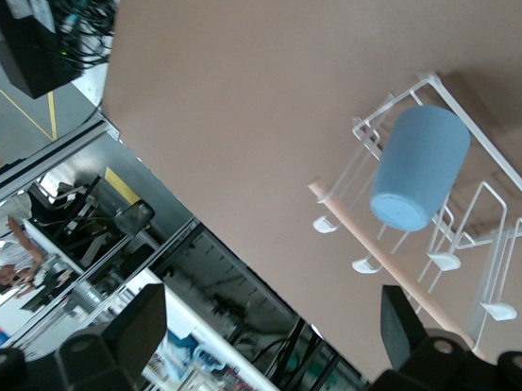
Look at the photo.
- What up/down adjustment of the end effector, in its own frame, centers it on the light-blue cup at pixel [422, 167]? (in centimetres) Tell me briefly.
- You'd move 5.0 cm up.
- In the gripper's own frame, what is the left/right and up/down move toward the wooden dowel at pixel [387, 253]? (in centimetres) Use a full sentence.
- It's 9.6 cm to the right and 3.5 cm down in the gripper's frame.
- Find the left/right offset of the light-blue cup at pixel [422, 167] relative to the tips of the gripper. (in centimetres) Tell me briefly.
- 11.7 cm to the right or so.
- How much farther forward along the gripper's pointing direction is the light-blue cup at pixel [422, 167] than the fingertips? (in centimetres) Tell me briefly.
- Close to 15.0 cm.
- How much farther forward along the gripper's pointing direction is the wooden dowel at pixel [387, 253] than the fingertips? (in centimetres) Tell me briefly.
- 18.0 cm in the pointing direction.
